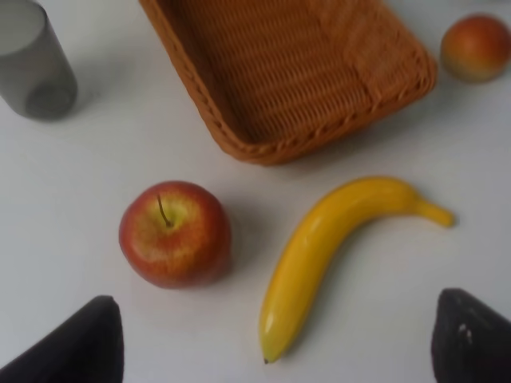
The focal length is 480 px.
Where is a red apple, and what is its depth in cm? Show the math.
Location: (176, 233)
Edge pixels: (119, 234), (230, 234)
Size in the image = 230 - 119 = 111 px
Real size: about 8.2 cm
Depth = focal length * real size / size in the image = 480 * 8.2 / 111 = 35.5 cm
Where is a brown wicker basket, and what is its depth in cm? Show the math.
Location: (403, 59)
Edge pixels: (183, 82), (434, 82)
Size in the image = 434 - 183 = 251 px
Real size: about 22.2 cm
Depth = focal length * real size / size in the image = 480 * 22.2 / 251 = 42.5 cm
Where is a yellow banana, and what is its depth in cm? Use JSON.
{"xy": [329, 248], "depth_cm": 38.7}
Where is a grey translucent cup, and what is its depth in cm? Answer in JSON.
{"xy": [32, 59], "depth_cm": 40.6}
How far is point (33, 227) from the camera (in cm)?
43.0
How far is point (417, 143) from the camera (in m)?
0.477
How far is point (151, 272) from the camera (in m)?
0.353
